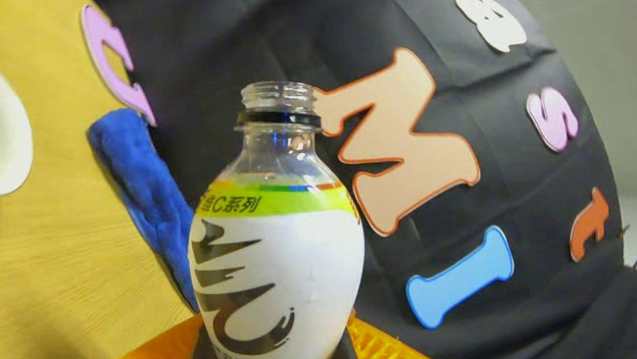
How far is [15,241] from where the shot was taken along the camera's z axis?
15.1 centimetres

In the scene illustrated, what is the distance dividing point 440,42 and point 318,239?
896mm

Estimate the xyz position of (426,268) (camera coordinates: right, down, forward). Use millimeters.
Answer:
(277, 250, 734)

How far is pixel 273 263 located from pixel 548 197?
99.8 centimetres

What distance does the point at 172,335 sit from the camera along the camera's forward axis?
0.101 metres

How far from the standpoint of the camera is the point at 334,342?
0.101 metres

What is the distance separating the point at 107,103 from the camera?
0.489m

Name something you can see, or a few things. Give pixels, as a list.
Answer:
- tilted clear plastic water bottle [276,258]

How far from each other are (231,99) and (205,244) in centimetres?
70.3

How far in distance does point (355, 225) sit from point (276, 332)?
4.4 cm

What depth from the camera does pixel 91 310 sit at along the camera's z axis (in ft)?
0.661

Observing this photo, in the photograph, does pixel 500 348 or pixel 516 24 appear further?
pixel 516 24

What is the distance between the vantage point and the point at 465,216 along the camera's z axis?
2.445ft

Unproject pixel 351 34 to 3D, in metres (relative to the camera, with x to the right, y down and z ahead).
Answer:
(0.096, -0.428, 0.747)

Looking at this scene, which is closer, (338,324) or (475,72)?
(338,324)

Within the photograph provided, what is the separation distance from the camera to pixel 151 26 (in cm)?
69.3

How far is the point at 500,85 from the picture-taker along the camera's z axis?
78.3 centimetres

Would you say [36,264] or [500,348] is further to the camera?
[500,348]
